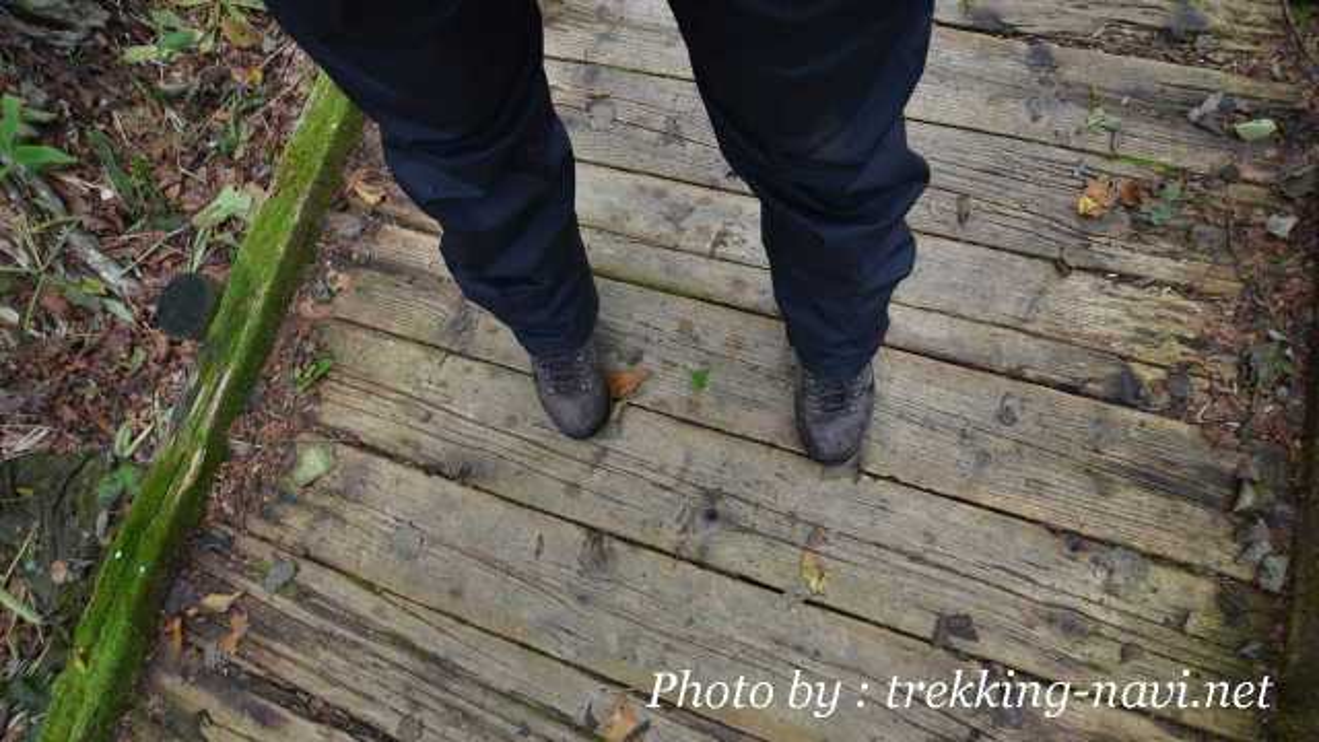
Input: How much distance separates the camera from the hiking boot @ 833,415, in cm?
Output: Somewhere near 150.2 cm.
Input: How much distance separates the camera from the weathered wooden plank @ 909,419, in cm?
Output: Somewhere near 156.1 cm.
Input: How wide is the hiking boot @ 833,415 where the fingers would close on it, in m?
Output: It measures about 0.101 m.
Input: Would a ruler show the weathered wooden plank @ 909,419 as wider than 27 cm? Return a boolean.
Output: False
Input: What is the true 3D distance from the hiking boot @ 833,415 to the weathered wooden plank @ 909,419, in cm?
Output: roughly 13.1 cm
